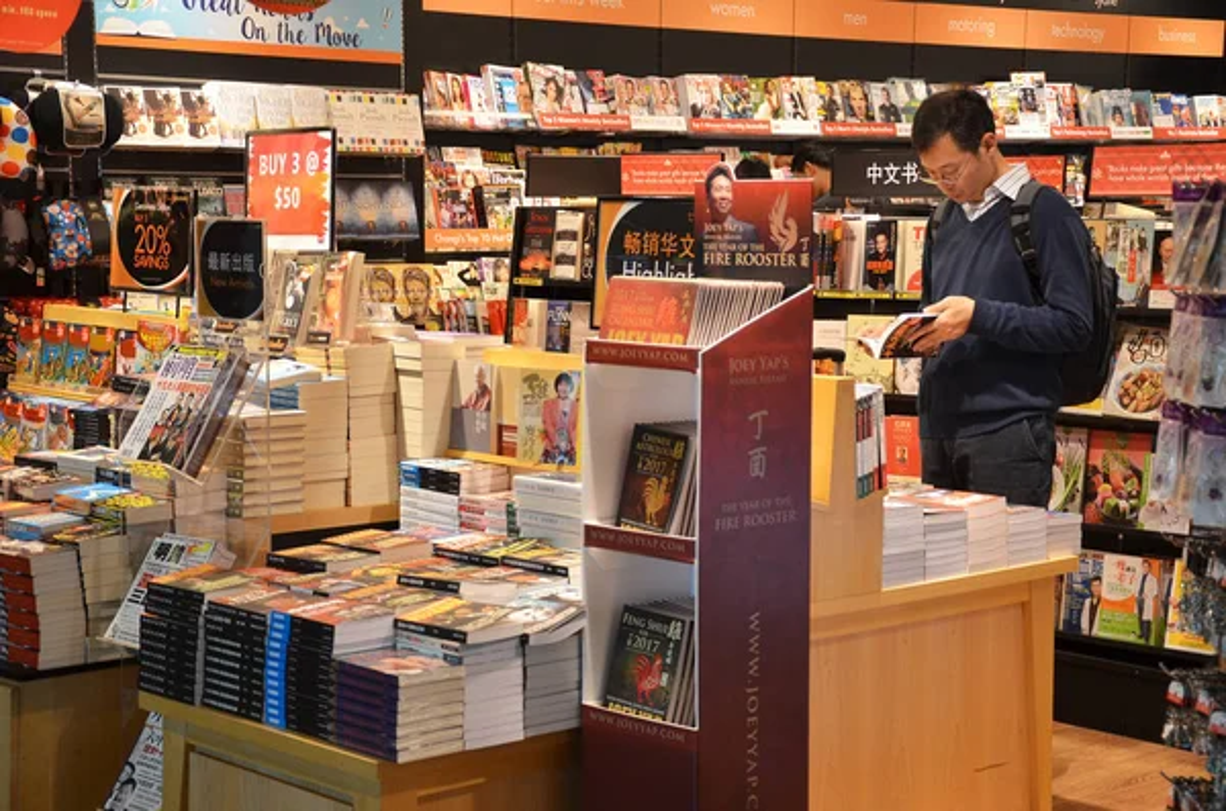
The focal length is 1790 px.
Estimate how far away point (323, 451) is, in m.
4.863
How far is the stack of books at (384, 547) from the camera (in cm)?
421.1
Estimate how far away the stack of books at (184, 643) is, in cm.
375.4
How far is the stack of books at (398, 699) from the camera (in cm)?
331.8
